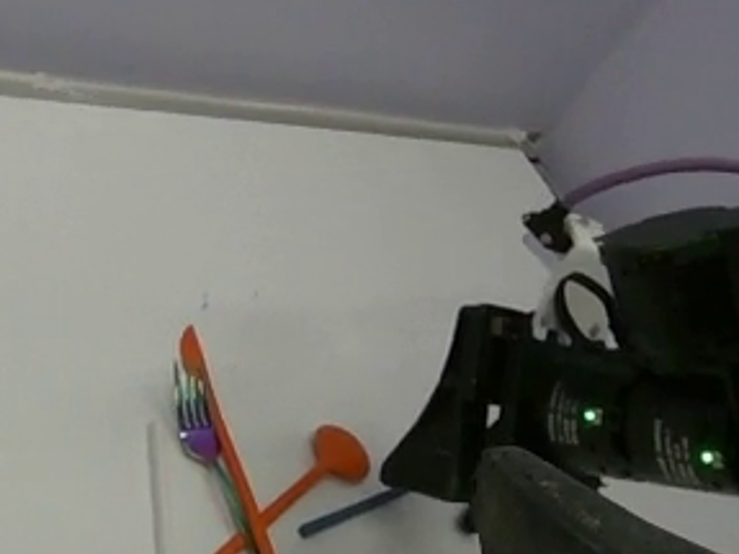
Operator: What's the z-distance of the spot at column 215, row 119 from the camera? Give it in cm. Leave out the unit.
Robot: 80.7
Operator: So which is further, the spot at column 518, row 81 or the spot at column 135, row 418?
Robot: spot at column 518, row 81
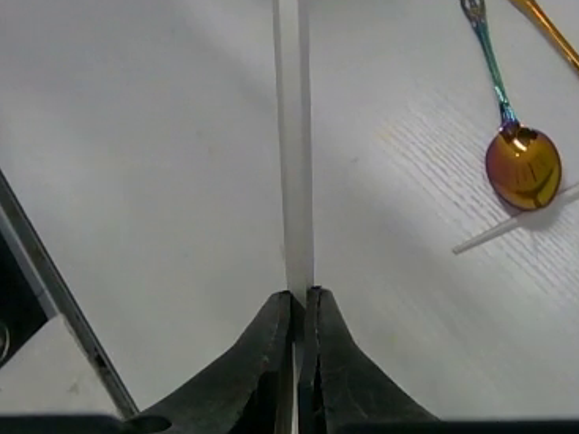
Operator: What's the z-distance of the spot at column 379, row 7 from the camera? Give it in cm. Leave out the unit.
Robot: 36.3
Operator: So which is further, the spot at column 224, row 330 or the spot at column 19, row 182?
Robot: spot at column 19, row 182
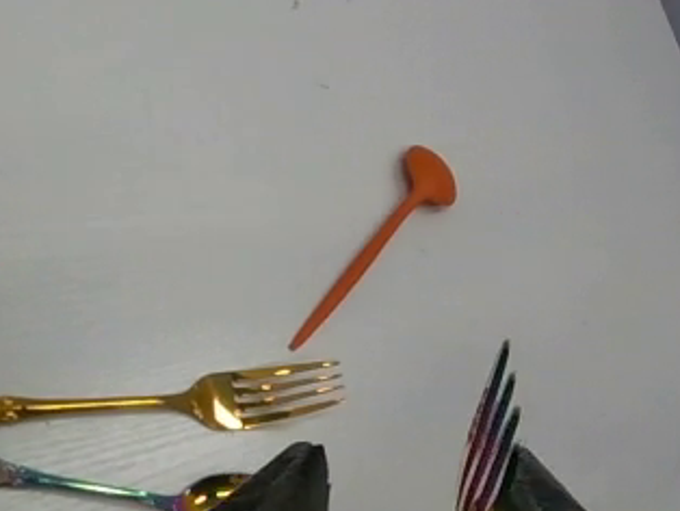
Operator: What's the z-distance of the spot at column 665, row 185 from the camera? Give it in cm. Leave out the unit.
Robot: 68.6
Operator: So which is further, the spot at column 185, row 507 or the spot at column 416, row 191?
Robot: spot at column 416, row 191
